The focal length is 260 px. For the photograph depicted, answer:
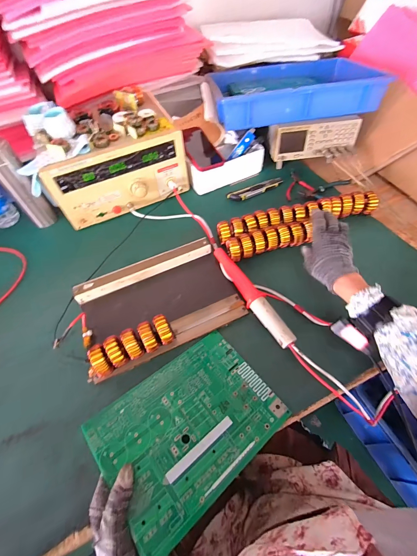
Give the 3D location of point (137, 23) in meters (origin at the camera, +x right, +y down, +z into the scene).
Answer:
(-0.173, -0.620, 0.623)

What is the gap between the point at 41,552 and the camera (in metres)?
0.32

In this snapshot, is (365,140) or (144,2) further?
(365,140)

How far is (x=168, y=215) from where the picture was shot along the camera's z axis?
63.3 cm

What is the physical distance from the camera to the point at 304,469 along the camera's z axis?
0.44m

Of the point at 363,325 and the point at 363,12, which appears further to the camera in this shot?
the point at 363,12

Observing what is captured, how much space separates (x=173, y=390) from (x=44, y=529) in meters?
0.23

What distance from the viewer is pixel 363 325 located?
403 mm

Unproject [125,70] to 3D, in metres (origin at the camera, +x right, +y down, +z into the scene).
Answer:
(-0.220, -0.549, 0.676)

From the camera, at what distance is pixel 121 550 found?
27.6 centimetres

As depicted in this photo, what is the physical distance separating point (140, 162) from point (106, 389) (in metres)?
0.48

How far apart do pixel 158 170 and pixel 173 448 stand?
1.878 ft

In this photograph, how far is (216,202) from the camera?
699 millimetres

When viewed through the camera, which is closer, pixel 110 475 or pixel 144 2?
pixel 110 475

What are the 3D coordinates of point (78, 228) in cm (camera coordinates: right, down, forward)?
(-32.4, -12.4, 63.7)

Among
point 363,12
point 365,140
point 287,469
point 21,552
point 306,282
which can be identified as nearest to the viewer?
point 21,552

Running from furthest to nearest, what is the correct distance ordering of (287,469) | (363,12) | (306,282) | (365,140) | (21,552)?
(363,12) → (365,140) → (306,282) → (287,469) → (21,552)

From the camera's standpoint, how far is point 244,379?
0.43 m

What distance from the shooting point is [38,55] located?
57.3 centimetres

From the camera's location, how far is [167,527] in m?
0.30

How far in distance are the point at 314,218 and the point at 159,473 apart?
0.47 metres

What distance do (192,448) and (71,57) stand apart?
2.833 ft

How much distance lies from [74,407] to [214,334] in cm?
26.3
